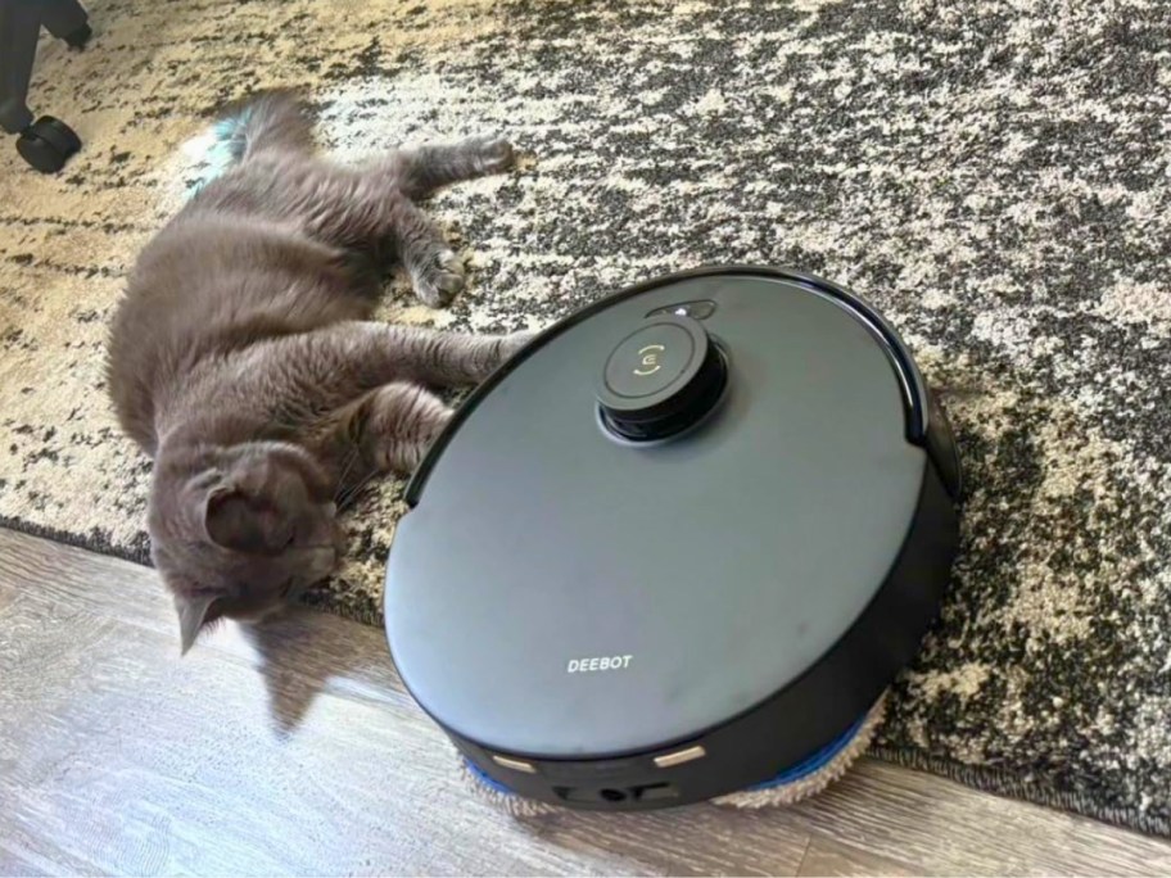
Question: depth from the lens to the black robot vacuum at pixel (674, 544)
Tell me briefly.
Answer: Estimated at 95.7 cm.

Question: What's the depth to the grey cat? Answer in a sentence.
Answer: The grey cat sits about 123.0 cm away.

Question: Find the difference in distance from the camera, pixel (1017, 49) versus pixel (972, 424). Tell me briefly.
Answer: Estimated 19.3 cm.

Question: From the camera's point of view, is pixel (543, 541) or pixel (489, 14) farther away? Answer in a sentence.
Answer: Pixel (489, 14) is further.

